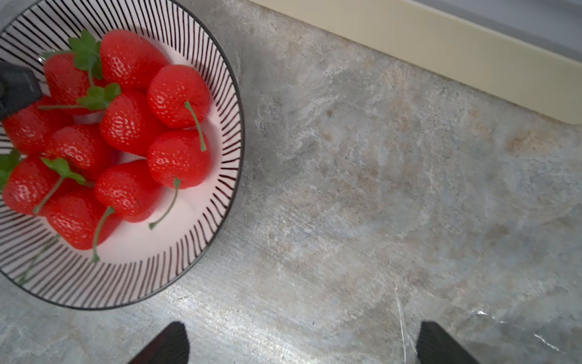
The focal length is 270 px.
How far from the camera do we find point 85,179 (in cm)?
20.2

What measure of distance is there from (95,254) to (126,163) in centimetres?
6.4

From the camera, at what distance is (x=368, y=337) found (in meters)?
0.196

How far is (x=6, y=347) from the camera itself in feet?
0.760

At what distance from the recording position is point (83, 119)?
0.212 metres

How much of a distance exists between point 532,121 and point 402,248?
13.1 cm

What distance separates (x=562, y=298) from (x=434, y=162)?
0.127 metres

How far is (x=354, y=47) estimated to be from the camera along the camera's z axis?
209mm

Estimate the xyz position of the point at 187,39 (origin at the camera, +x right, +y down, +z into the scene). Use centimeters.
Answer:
(-7.5, -9.8, 20.5)

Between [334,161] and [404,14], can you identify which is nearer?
[404,14]

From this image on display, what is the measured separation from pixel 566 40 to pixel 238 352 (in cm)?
27.6

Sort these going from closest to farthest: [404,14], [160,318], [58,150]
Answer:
[404,14] < [58,150] < [160,318]

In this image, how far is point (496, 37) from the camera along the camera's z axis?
14.3 centimetres

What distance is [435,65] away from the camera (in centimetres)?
18.8

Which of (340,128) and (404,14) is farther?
(340,128)

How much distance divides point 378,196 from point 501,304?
114 mm

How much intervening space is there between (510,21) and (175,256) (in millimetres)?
246

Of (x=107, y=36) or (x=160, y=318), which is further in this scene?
(x=160, y=318)

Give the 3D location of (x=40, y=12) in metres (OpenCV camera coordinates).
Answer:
(-0.190, -0.121, 0.218)

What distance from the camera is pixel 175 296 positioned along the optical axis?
0.707 ft

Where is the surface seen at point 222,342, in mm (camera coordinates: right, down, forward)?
(-52, 114, 209)

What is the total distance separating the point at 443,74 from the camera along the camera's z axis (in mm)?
192

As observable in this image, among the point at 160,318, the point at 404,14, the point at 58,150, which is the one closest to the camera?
the point at 404,14
